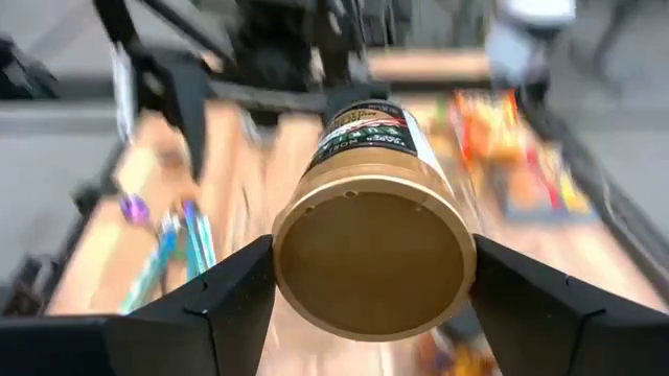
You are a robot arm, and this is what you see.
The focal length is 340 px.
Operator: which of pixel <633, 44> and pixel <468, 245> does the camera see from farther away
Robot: pixel <633, 44>
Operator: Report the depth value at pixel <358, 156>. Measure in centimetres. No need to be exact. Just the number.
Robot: 10
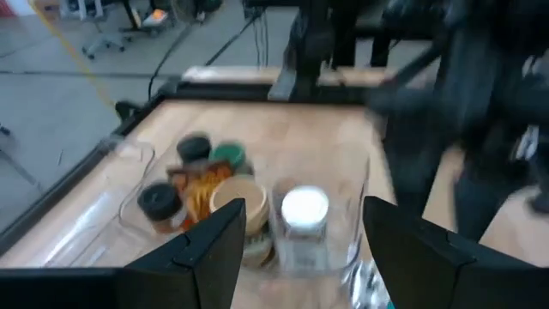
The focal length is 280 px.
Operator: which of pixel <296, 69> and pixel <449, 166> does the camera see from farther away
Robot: pixel <296, 69>
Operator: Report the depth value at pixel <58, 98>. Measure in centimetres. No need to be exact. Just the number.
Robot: 277
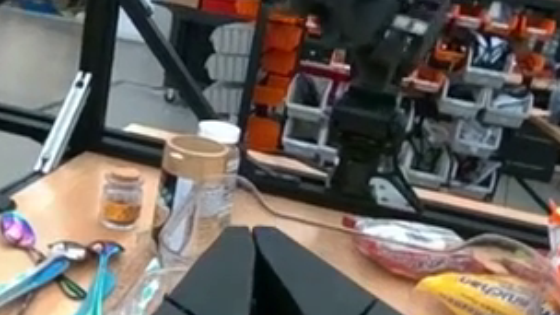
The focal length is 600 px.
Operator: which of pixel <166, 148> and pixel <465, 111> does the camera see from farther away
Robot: pixel <465, 111>
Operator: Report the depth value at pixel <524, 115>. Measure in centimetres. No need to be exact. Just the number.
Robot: 226
